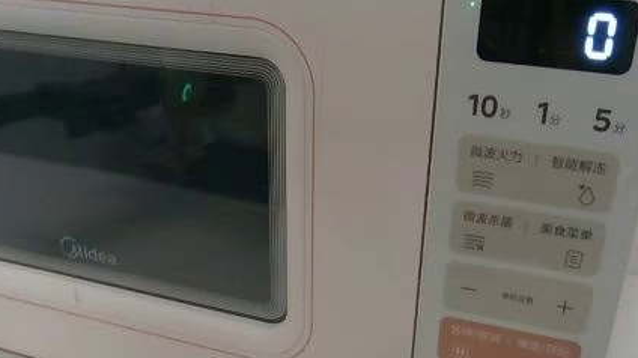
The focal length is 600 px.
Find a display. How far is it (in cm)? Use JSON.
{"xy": [539, 30], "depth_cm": 20.1}
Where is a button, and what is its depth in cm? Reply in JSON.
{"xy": [498, 294], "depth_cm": 24.1}
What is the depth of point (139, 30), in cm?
24.5
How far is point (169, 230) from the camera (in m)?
0.286
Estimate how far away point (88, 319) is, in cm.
32.1
